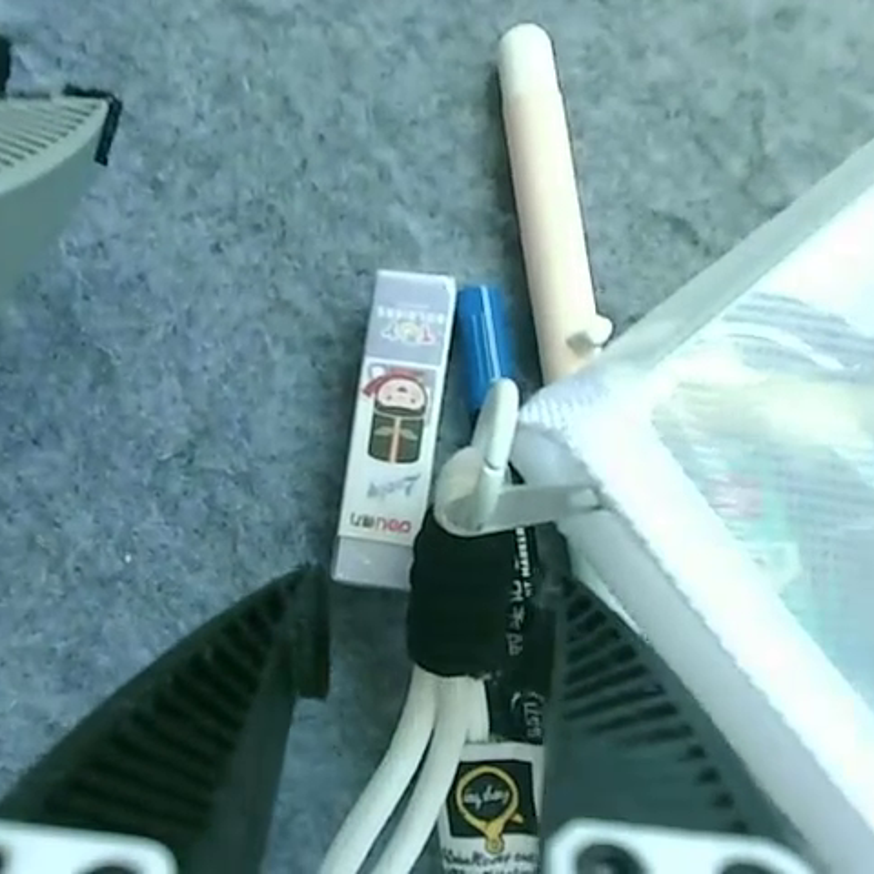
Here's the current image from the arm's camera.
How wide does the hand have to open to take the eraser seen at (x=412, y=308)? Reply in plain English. Maybe 1.6cm.
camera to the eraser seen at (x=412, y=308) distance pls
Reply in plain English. I'd say 15.6cm.
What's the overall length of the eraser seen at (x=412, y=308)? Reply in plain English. Estimated 6.0cm.
